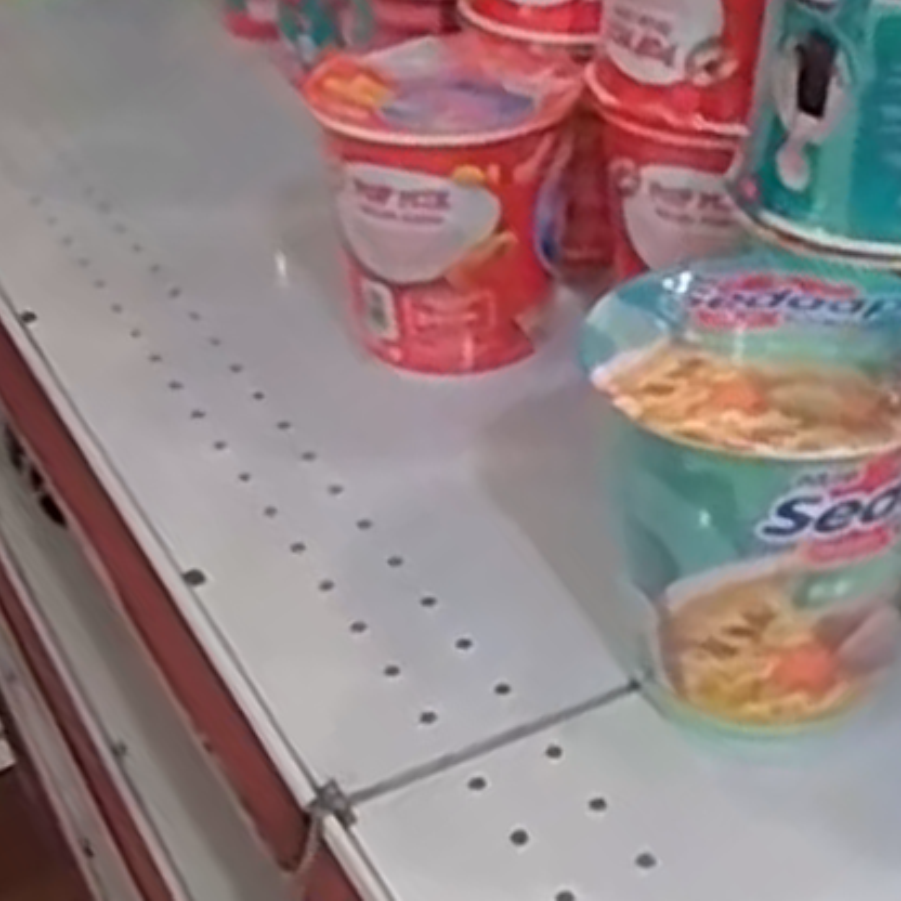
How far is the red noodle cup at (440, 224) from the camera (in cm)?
66.5
